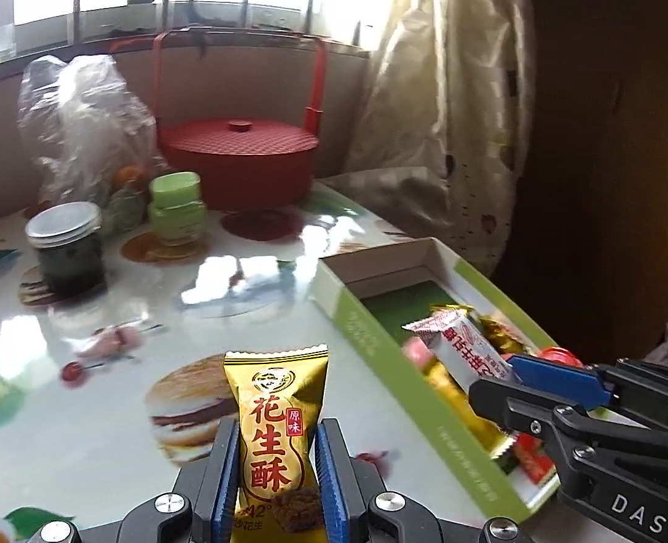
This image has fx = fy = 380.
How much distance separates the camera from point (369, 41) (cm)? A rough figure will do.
Roughly 72 centimeters.

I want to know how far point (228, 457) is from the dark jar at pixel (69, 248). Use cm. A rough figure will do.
Straight line: 28 centimeters.

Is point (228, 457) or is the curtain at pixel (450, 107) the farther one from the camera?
The curtain at pixel (450, 107), it's more distant.

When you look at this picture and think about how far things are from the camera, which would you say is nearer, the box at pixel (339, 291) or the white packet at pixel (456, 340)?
the white packet

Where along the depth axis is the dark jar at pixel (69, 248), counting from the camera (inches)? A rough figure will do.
Its depth is about 10 inches.

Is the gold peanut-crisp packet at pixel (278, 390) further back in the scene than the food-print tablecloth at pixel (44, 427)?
no

